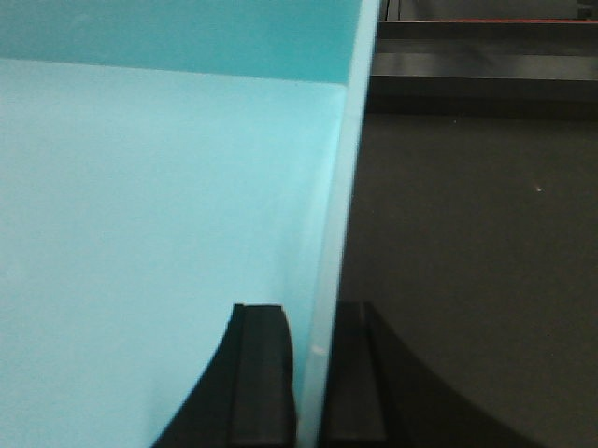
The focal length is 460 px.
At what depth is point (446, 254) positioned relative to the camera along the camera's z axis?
60.6 cm

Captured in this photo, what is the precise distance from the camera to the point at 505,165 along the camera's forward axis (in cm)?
71.5

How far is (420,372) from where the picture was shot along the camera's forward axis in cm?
8.5

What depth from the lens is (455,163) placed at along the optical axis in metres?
0.728

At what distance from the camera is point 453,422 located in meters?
0.069

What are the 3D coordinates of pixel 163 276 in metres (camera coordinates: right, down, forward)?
(-0.057, 0.028, 0.195)

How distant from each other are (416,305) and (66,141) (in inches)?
17.62

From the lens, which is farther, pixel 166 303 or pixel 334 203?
pixel 166 303

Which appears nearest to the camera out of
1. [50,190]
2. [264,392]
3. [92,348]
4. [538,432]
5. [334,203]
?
[264,392]

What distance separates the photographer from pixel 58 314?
0.630 ft

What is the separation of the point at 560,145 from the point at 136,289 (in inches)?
29.00

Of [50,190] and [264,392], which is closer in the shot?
[264,392]

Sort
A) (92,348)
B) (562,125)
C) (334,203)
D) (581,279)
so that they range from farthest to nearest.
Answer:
(562,125) > (581,279) > (92,348) > (334,203)

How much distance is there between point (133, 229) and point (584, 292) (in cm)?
54.3

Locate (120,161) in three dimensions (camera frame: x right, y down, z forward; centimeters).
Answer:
(-8.2, -2.2, 21.4)

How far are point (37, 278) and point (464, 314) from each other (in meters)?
0.469

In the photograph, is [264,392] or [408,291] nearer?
[264,392]

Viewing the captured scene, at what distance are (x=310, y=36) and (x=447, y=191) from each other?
53.2 cm

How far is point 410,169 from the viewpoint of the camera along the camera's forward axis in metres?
0.728

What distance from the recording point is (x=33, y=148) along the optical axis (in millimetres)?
218

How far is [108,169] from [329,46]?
4.52 inches

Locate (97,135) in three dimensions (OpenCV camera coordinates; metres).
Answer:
(-0.095, -0.035, 0.218)

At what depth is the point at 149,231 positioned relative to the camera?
0.202 metres
